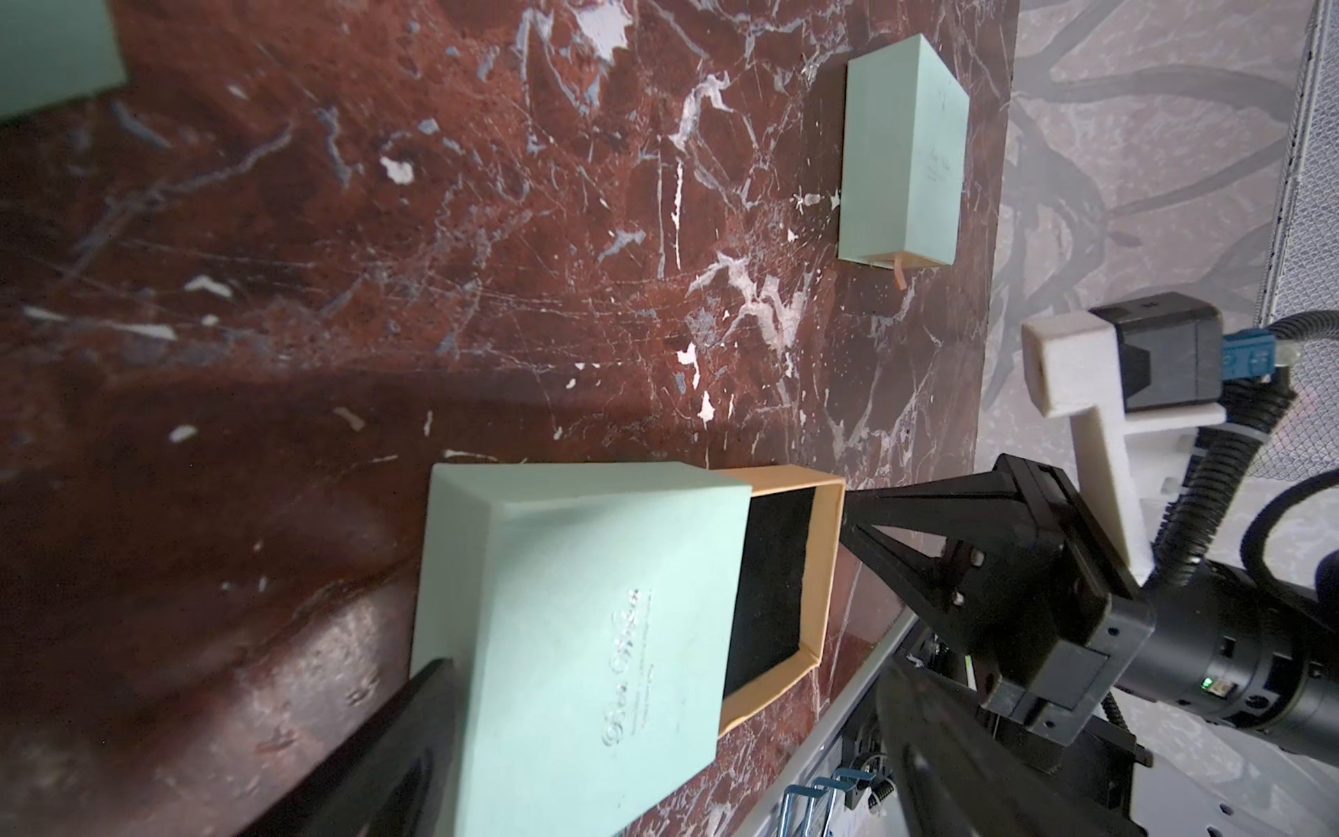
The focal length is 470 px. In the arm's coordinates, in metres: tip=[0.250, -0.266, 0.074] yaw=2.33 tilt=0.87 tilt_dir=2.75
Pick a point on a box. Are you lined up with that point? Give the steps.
Box: at (579, 579)
Where the gripper would land if it went straight down: (586, 629)
Gap right in the image ~ -0.002 m
Gap up in the image ~ 0.013 m
Image right, in the arm's axes = (cos(yaw), sin(yaw)) = (cos(2.33), sin(2.33)) = (-0.688, 0.725)
Image up, in the arm's axes = (-sin(yaw), cos(yaw)) = (-0.725, -0.688)
Move = gap right * image right + gap up * image up = -0.002 * (-0.688, 0.725) + 0.013 * (-0.725, -0.688) = (-0.008, -0.010) m
New position = tip + move = (0.250, -0.266) + (-0.008, -0.010) = (0.242, -0.276) m
Distance to move = sqrt((-0.008)**2 + (-0.010)**2) = 0.013 m
Lined up (within 0.02 m)? 0.013 < 0.02, so yes
